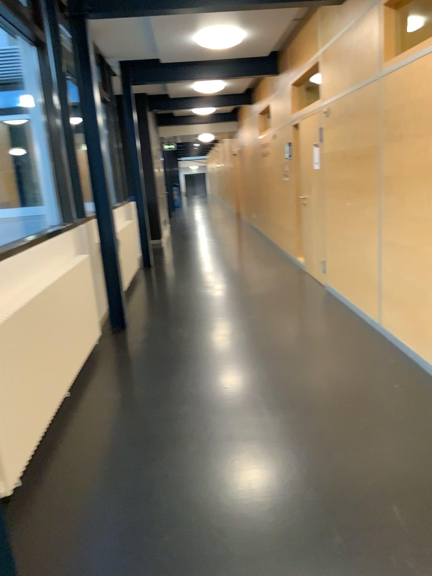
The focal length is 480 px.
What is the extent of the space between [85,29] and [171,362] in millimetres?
3073

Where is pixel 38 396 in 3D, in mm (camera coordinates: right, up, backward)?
(-980, -634, -2652)

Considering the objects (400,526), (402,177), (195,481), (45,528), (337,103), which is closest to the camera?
(400,526)

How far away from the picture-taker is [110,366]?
381cm

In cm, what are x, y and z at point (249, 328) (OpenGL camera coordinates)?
(32, -43, -440)

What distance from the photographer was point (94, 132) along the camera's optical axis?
448 cm

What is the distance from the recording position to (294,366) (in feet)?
11.6

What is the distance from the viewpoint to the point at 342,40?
4.35m

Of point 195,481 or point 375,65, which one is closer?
point 195,481

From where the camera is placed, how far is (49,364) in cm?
291

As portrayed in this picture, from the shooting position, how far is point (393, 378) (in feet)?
10.6

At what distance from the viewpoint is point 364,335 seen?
4109mm

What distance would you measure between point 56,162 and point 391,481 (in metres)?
3.59

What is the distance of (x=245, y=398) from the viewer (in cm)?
310

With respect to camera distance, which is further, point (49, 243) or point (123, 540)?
point (49, 243)

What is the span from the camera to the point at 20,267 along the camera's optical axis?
2.93 m

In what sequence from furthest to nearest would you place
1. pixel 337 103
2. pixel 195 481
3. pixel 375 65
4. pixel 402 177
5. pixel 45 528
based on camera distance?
1. pixel 337 103
2. pixel 375 65
3. pixel 402 177
4. pixel 195 481
5. pixel 45 528

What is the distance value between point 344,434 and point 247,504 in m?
0.76

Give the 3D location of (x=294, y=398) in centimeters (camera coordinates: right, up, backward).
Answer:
(51, -74, -305)

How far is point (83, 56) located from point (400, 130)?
9.30ft

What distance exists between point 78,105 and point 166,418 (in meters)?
3.04

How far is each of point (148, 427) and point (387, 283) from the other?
2.15 m

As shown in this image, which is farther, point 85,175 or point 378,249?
point 85,175
